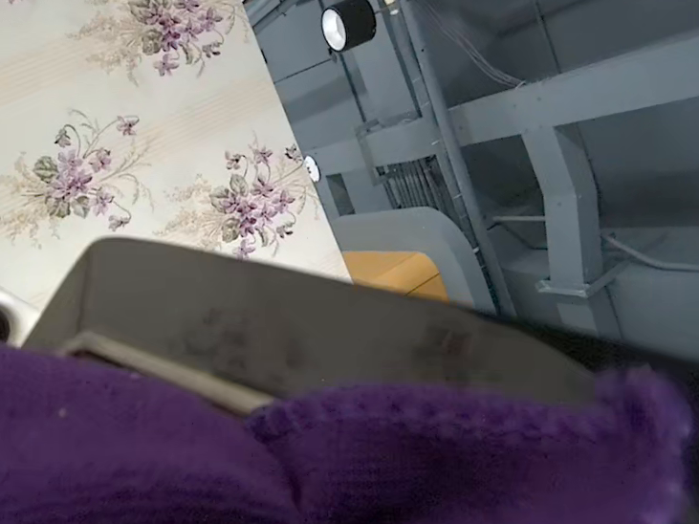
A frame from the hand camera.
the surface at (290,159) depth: 76.2 cm
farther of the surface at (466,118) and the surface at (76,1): the surface at (466,118)
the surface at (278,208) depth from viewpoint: 75.6 cm
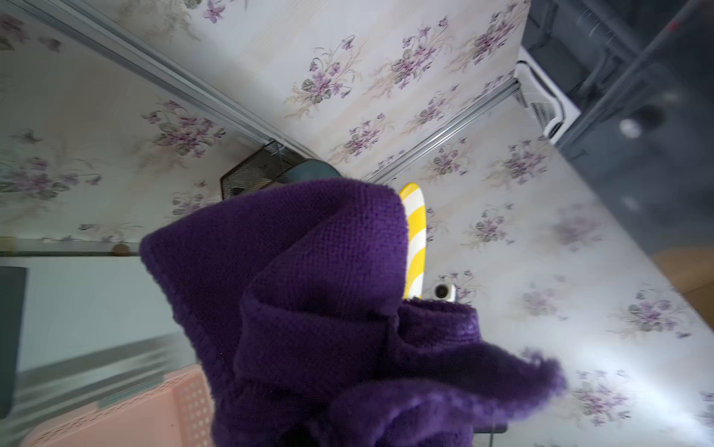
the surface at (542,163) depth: 71.7 cm
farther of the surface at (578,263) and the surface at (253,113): the surface at (578,263)
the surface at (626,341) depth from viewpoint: 60.9 cm
